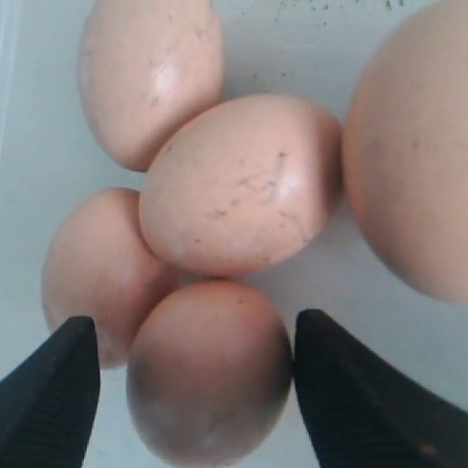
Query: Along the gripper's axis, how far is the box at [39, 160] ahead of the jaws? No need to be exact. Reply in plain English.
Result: Moving straight along its axis, the tool tip reaches the level of the box at [39, 160] after 11 centimetres.
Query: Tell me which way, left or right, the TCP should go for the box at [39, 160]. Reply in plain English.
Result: To bring the tool in line with the box at [39, 160], nudge it left.
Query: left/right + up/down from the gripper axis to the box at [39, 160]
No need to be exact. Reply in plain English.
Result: To center the box at [39, 160] on the tool axis, the gripper moves 7 centimetres left and 2 centimetres up.
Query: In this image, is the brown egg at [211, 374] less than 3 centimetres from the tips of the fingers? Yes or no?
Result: Yes.
